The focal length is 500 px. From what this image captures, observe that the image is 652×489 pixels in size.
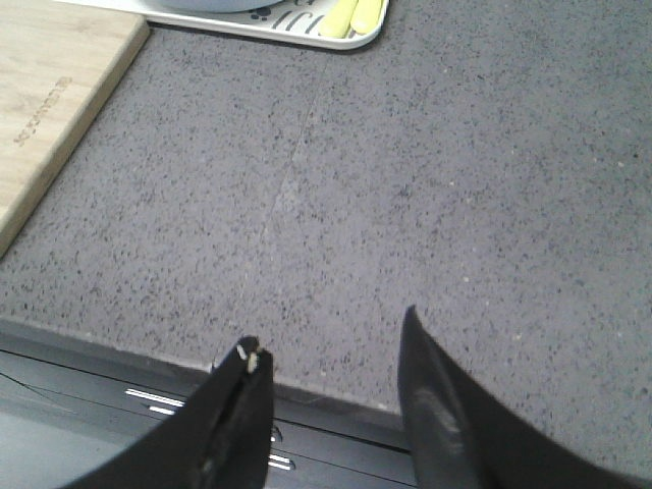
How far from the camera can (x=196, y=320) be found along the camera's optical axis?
0.297 metres

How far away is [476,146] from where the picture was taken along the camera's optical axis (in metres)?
0.365

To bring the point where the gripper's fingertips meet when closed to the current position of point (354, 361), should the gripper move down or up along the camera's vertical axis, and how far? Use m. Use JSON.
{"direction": "down", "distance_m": 0.040}

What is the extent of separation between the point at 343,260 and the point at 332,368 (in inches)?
2.71

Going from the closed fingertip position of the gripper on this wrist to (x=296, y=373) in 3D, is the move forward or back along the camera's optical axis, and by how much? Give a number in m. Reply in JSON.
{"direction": "forward", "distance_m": 0.162}

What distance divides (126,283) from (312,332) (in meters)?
0.119

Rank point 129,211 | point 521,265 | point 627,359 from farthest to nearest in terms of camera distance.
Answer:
point 129,211 > point 521,265 > point 627,359

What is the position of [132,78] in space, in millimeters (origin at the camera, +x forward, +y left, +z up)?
(406, 152, 123)

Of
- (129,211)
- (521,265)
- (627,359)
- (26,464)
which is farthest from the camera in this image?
(26,464)

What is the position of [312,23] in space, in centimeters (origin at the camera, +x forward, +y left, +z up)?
(43.4, 0.9, 17.9)

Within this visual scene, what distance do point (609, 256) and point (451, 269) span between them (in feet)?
0.325

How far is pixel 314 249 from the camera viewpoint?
320 millimetres

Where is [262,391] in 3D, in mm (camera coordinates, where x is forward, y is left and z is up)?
(103, 12, -33)

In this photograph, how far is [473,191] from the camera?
1.126 ft

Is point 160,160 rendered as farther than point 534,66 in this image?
No

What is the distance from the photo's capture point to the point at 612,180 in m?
0.346

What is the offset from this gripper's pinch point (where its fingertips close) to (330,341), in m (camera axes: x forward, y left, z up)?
(0.171, -0.002, -0.031)

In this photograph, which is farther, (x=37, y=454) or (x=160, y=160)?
(x=37, y=454)

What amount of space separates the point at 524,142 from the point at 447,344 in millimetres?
170

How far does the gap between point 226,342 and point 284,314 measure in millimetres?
37

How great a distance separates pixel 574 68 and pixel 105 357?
1.327ft

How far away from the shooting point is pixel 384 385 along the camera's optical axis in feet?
0.900

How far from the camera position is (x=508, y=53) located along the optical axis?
416 millimetres

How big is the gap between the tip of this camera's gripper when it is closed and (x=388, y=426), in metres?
0.180

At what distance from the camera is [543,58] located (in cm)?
41.3

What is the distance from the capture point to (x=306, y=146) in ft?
1.201
